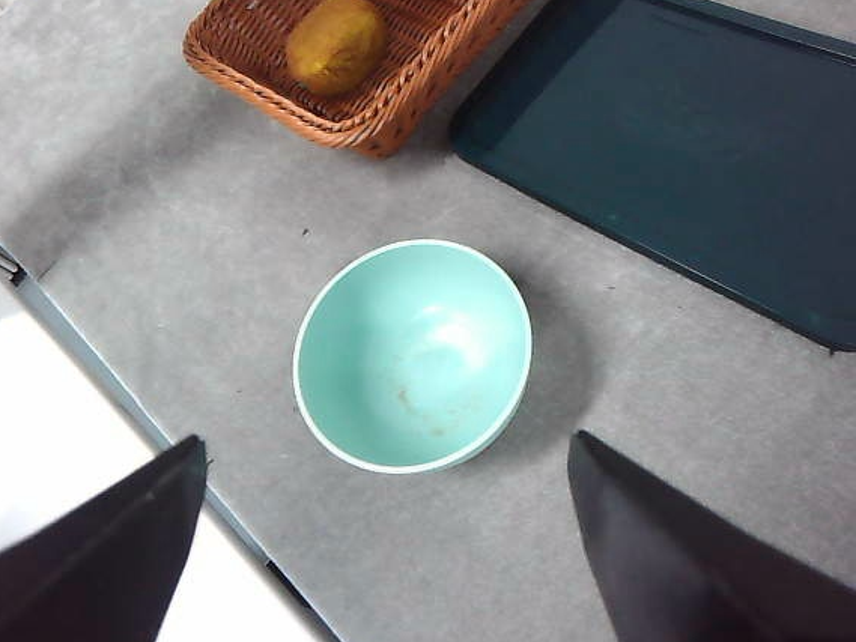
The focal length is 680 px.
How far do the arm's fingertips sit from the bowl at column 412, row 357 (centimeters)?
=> ~26.1 cm
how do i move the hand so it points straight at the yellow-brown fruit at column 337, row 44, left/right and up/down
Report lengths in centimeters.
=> 3.2 cm to the left / 6.3 cm up
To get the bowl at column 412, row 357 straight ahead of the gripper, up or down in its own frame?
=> down
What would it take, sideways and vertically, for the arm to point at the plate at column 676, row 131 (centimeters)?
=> 16.4 cm to the right / 1.8 cm up
